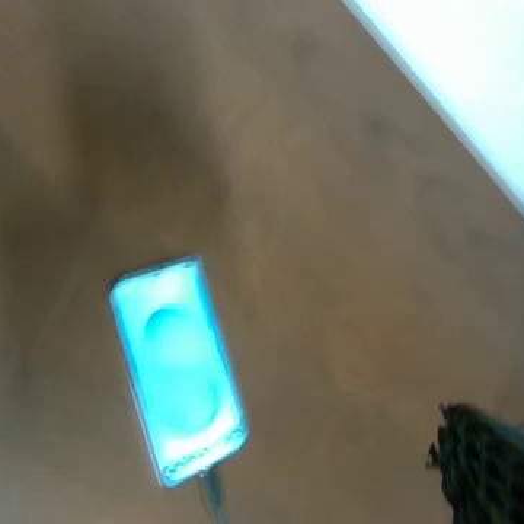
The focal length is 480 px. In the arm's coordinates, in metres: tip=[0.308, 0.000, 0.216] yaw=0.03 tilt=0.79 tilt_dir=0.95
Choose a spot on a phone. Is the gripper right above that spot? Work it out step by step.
Phone: at (192, 415)
Where the gripper would land: (12, 363)
Gap right in the picture ≈ 0.121 m
Gap up in the picture ≈ -0.039 m
Picture right, in the arm's axes = (cos(yaw), sin(yaw)) = (cos(0.03), sin(0.03)) = (1.000, 0.030)
Picture up, in the arm's axes = (-sin(yaw), cos(yaw)) = (-0.030, 1.000)
Move = gap right × picture right + gap up × picture up = 0.121 × (1.000, 0.030) + (-0.039) × (-0.030, 1.000) = (0.122, -0.035) m
New position = tip + move = (0.308, 0.000) + (0.122, -0.035) = (0.430, -0.035) m
Length of the move = √(0.122² + (-0.035)²) = 0.127 m
Lined up (within 0.02 m)? 0.127 ≥ 0.02, so no
